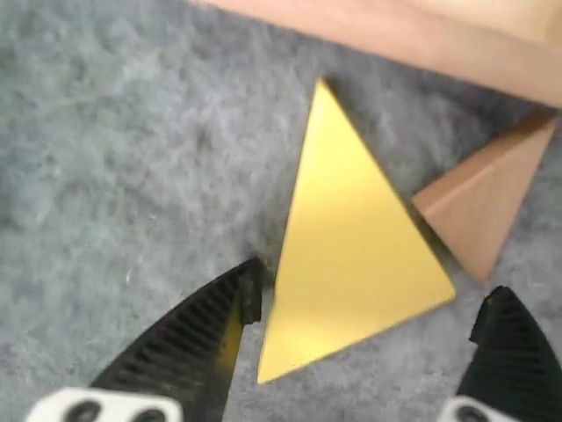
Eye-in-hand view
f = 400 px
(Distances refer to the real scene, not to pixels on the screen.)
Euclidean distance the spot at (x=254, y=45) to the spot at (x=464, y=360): 0.12 meters
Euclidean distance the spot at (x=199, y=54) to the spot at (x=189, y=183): 0.03 meters
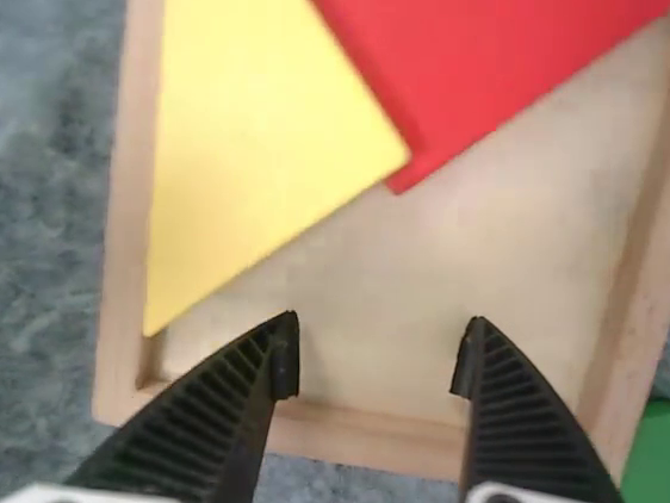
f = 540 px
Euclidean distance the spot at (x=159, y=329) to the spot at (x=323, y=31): 0.08 meters
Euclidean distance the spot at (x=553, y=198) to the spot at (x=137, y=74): 0.10 meters
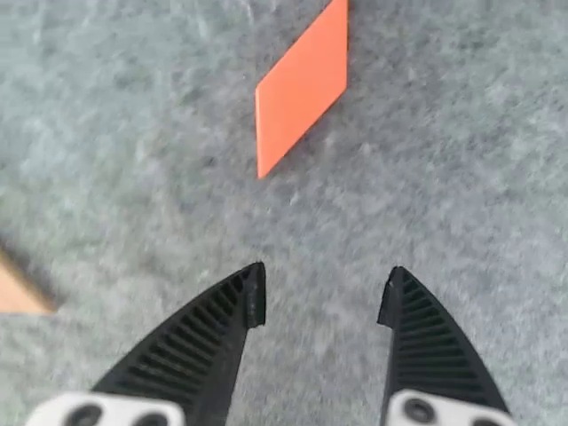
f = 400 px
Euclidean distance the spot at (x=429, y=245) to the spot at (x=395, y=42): 0.08 meters
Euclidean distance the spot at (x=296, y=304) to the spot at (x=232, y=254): 0.04 meters
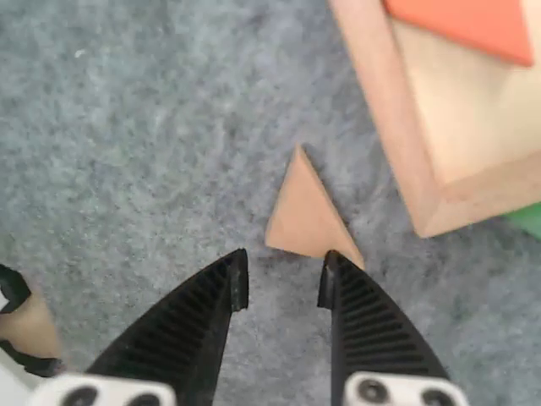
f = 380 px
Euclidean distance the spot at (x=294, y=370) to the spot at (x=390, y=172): 0.10 meters
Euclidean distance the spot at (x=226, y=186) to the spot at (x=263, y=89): 0.03 meters
